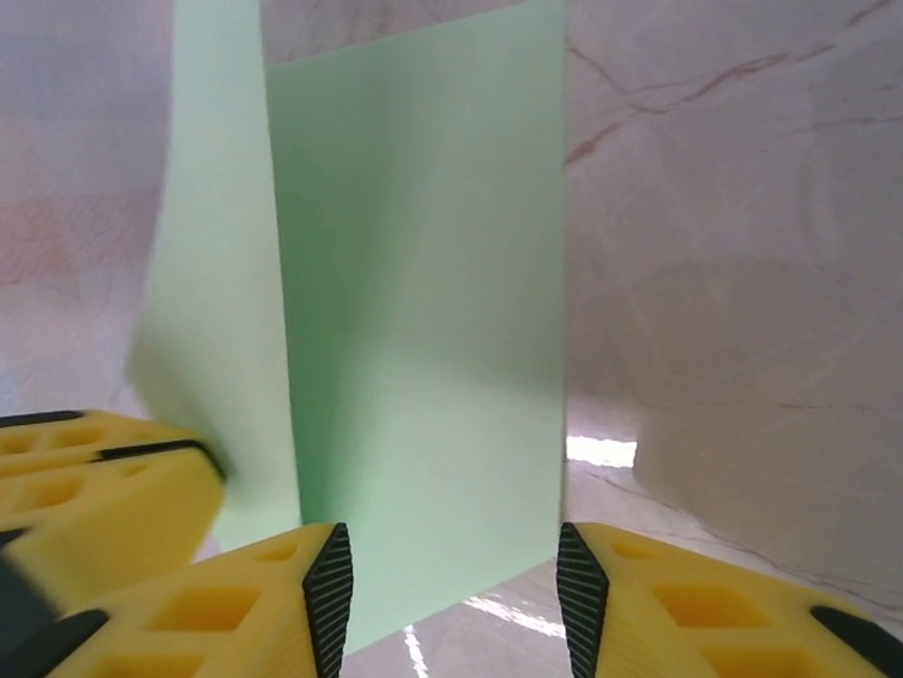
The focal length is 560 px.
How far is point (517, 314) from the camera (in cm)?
10.7
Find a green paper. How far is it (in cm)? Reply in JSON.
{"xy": [418, 141], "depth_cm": 10.9}
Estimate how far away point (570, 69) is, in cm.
8.7
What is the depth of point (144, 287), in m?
0.20
